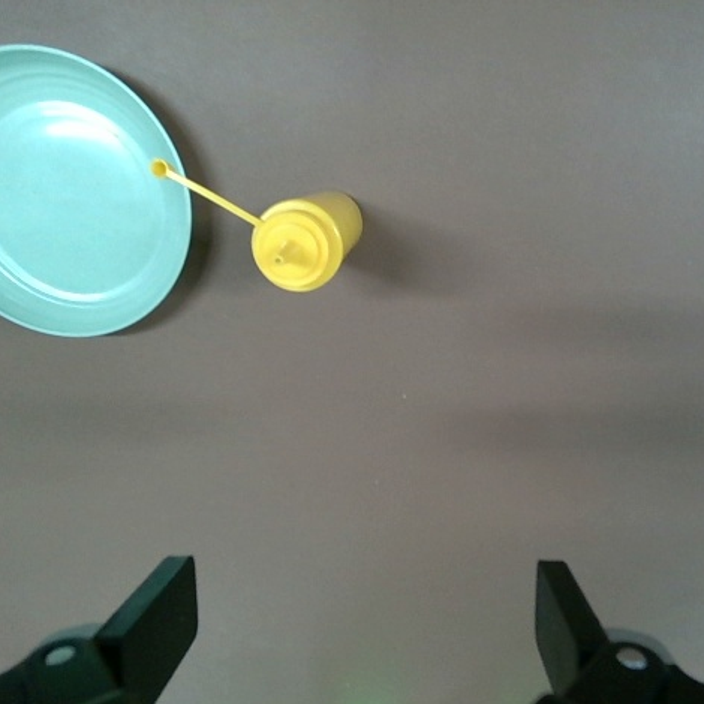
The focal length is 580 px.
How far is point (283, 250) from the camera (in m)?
0.29
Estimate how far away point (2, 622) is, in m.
0.56
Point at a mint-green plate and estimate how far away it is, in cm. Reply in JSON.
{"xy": [54, 223], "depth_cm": 43.2}
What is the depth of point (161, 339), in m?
0.47
